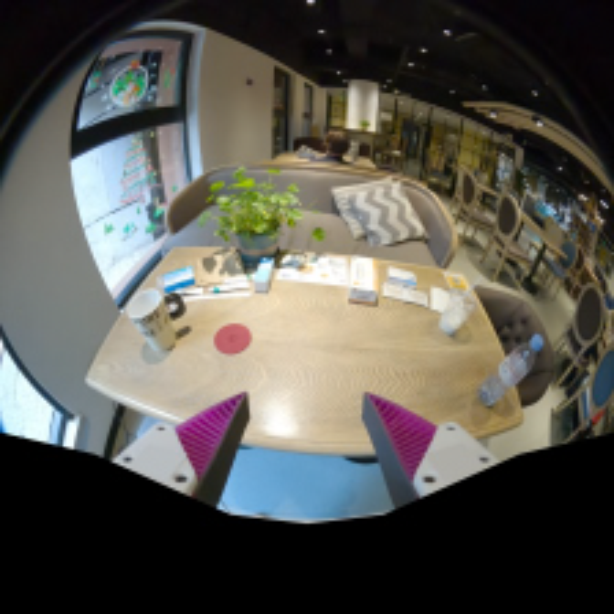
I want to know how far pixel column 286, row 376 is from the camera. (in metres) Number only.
0.477
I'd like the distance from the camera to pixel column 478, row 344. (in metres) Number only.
0.550
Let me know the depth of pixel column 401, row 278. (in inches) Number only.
27.7
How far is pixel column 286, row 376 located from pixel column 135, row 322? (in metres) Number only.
0.344
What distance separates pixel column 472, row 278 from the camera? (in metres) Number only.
2.078
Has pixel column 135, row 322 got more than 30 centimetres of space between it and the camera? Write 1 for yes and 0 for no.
1
